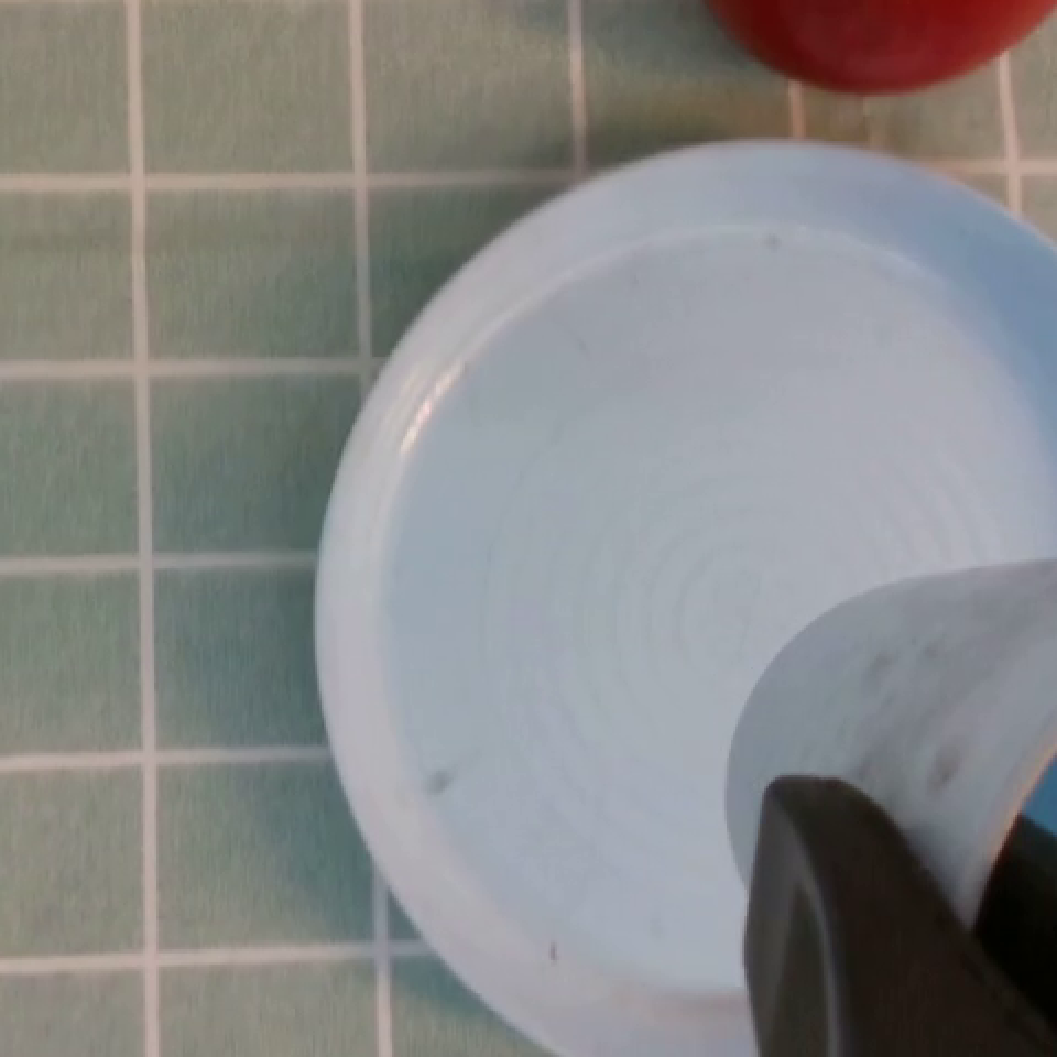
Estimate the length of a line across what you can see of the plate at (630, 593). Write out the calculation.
True size ≈ 20.4 cm
Opposite edges: (423, 936), (912, 167)
Size in pixels = √((912 − 423)² + (936 − 167)²) = 911 px
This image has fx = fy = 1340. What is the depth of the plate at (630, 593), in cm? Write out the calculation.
Distance = focal length × true size ÷ size in pixels = 1340 × 20.4 ÷ 911 = 30.0 cm
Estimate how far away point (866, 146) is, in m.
0.317
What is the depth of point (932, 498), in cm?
31.2
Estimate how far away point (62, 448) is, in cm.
30.9
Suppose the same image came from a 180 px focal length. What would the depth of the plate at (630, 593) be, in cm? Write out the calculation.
Distance = focal length × true size ÷ size in pixels = 180 × 20.4 ÷ 911 = 4.0 cm
